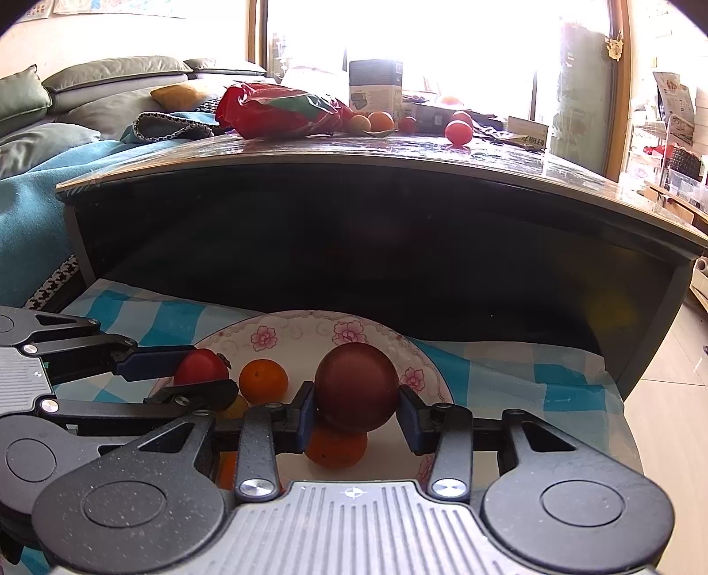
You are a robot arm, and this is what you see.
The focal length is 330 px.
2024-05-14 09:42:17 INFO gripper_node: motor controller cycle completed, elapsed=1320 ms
> Ranking the white flower-patterned plate at (310,325) and pixel (604,143) by distance from the camera, which comes out farther? Reply in plain English.
Looking at the white flower-patterned plate at (310,325) and pixel (604,143), the one further back is pixel (604,143).
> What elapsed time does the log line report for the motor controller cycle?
1320 ms
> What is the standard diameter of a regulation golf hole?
A regulation golf hole is 4.25 inches, or approximately 108 millimetres, in diameter.
> What's the as-the-crow-flies distance from the white flower-patterned plate at (310,325) to the blue-checked cloth at (508,367)? Reply in plain English.
The vector from the white flower-patterned plate at (310,325) to the blue-checked cloth at (508,367) has a length of 5.8 inches.
> Could you check if the dark maroon round fruit at (356,386) is closer to the camera than 2 inches? (yes/no)
No.
> How far does the camera sit from the blue-checked cloth at (508,367)? Reply in plain English.
The blue-checked cloth at (508,367) appears at a camera distance of 8.5 inches.
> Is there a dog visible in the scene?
No, there is no dog visible in the scene.
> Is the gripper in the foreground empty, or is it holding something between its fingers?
The gripper is holding a dark, round, reddish-brown object between its fingers.
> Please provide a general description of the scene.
A robotic gripper works above a floral-rimmed plate of round, fruit-like items set on a checked cloth. Behind it stands a dark-sided table with a red plastic-like bag and other items on top, in front of a brightly lit window. Cushions are piled on the left, and a pale tiled floor is visible on the right.
